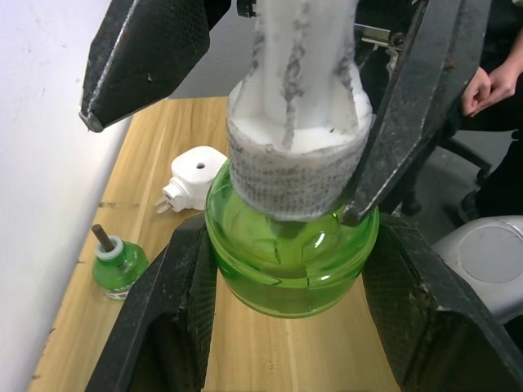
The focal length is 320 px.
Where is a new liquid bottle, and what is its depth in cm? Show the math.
Location: (290, 261)
Edges: (206, 224), (360, 273)
Size in the image = sqrt((360 - 206)^2 + (273 - 224)^2) = 162 px
Actual size ≈ 3.7 cm
Distance = focal length * actual size / size in the image = 320 * 3.7 / 162 = 7.3 cm
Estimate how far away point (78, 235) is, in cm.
31.6
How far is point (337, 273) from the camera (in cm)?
6.9
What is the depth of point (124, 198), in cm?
34.9
